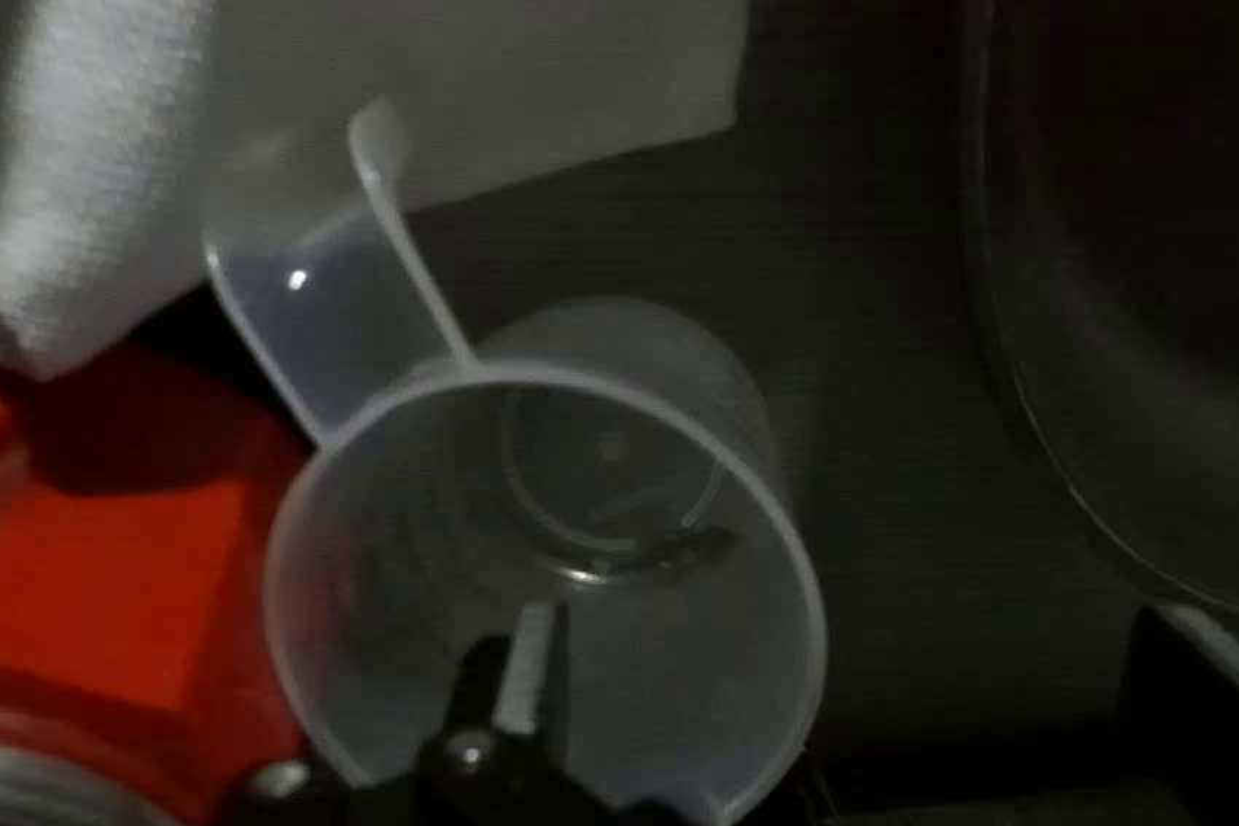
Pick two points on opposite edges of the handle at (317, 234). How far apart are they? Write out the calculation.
Actual span ≈ 4.0 cm
Opposite edges: (286, 137), (370, 396)
Span in the image = √((370 - 286)² + (396 - 137)²) = 272 px
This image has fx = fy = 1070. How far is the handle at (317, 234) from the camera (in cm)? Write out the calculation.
Distance from the camera = focal length · actual span / span in the image = 1070 · 4.0 / 272 = 15.7 cm
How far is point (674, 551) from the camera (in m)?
0.235
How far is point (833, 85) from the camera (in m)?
0.209
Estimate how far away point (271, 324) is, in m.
0.160
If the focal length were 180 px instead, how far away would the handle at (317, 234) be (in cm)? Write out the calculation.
Distance from the camera = focal length · actual span / span in the image = 180 · 4.0 / 272 = 2.6 cm
